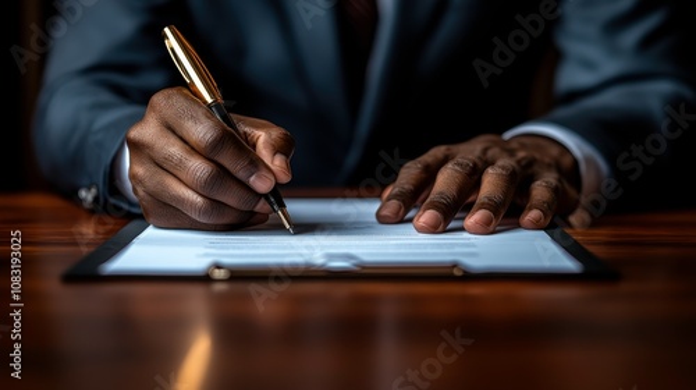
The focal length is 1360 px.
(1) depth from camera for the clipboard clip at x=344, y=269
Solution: Roughly 70.9 centimeters.
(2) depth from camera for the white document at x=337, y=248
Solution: Roughly 75.3 centimeters.
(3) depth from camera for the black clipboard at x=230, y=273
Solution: Roughly 69.8 centimeters.
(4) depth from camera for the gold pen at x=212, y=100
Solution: Roughly 82.3 centimeters.
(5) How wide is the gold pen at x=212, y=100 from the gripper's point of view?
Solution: Best guess: 1.0 centimeters.
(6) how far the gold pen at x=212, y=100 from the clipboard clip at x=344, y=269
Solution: I get 16.9 centimeters.
